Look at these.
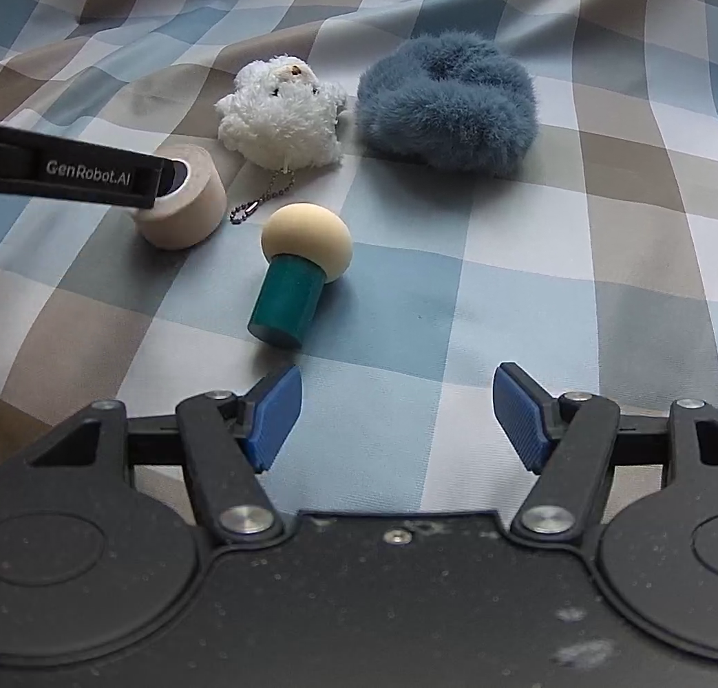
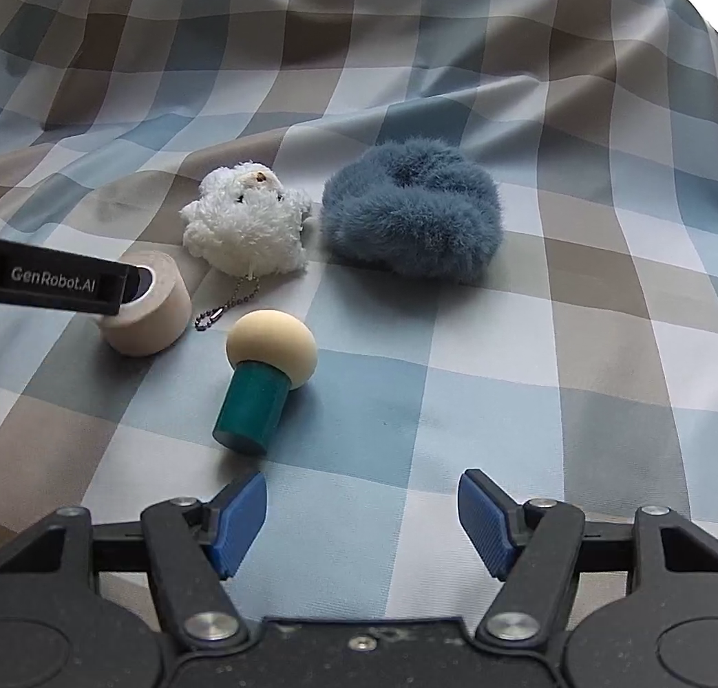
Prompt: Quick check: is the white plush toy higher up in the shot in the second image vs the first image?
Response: no

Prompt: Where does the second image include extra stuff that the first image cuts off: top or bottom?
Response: top

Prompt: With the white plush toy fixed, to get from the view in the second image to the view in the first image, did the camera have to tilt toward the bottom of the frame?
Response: yes

